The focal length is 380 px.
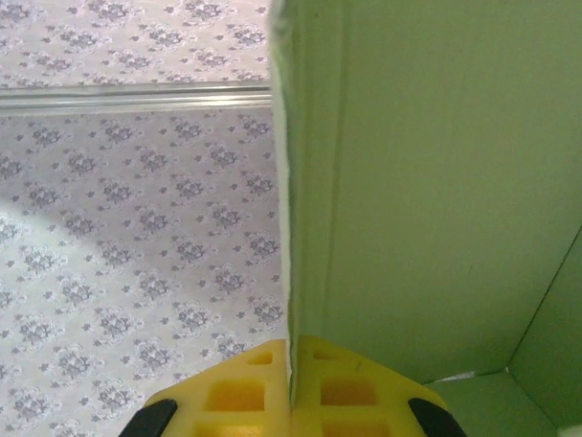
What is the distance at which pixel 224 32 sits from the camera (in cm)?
57.3

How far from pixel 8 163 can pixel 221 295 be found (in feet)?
1.504

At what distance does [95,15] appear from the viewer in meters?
0.519

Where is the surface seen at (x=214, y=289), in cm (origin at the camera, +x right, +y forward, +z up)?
(-13.3, 65.3, -12.5)

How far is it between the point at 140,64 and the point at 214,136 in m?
0.175

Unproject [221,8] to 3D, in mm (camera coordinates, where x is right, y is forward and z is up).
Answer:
(-99, 525, 299)

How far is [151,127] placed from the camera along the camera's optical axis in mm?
706

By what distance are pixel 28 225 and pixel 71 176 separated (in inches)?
4.38

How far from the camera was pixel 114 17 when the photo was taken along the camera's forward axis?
52.6 centimetres

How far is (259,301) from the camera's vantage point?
65.5 cm

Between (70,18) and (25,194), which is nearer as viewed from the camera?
(70,18)

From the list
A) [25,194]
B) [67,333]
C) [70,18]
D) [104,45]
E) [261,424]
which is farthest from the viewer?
[25,194]

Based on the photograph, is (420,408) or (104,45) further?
(104,45)

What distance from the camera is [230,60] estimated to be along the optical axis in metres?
0.643

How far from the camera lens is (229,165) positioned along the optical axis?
704 millimetres

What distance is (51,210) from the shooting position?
25.95 inches

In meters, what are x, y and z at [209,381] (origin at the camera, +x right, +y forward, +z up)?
(-0.016, 0.071, -0.031)

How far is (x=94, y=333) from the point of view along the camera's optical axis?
0.621 m

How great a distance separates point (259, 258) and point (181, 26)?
0.393 metres

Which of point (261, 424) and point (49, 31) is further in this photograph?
point (49, 31)

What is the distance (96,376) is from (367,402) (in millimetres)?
672

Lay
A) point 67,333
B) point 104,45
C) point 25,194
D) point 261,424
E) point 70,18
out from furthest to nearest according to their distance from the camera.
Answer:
point 25,194
point 67,333
point 104,45
point 70,18
point 261,424

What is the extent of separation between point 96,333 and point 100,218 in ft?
0.650
